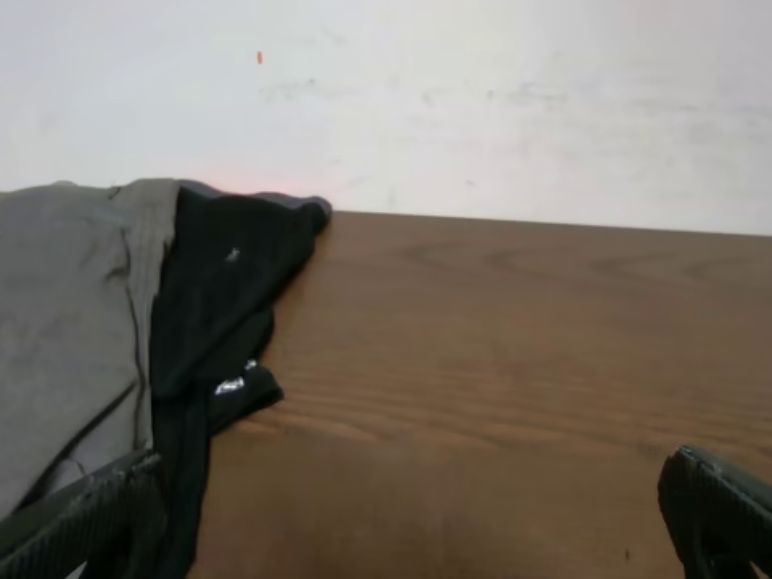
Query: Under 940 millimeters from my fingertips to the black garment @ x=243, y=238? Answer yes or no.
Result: Yes
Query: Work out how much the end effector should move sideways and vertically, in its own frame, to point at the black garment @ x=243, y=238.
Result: Left: 165 millimeters, then down: 100 millimeters
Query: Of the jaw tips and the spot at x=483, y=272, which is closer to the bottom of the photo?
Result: The jaw tips
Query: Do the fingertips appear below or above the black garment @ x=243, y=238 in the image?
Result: Below
